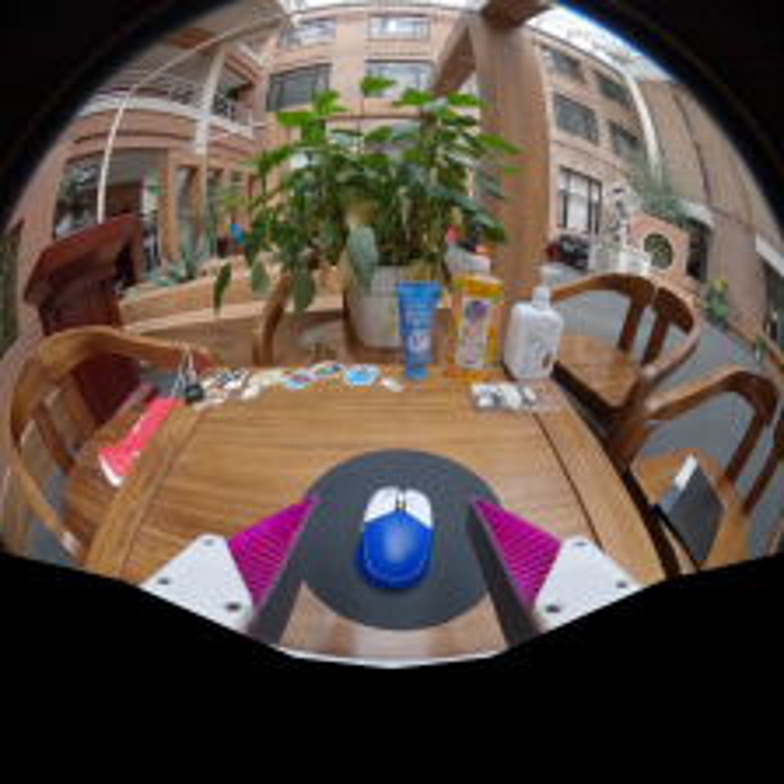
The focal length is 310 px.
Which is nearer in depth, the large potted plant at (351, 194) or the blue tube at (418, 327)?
the blue tube
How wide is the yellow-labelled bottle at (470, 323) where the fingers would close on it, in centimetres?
7 centimetres
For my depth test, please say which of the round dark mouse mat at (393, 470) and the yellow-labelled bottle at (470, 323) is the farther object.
the yellow-labelled bottle
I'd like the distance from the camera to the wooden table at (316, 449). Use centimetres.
37 centimetres
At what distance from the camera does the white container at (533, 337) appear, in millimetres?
461 millimetres
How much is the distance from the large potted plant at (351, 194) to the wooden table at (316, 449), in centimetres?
66 centimetres
